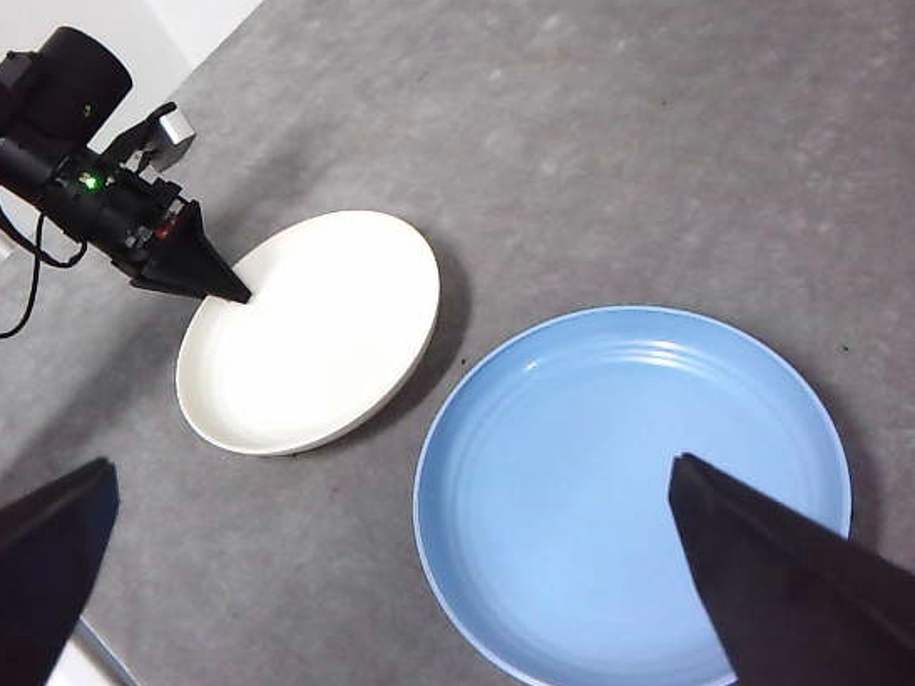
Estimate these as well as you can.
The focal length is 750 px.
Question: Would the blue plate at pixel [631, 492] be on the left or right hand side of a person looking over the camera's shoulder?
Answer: right

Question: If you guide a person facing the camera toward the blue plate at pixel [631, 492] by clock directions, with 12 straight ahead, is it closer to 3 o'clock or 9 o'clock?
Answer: 9 o'clock

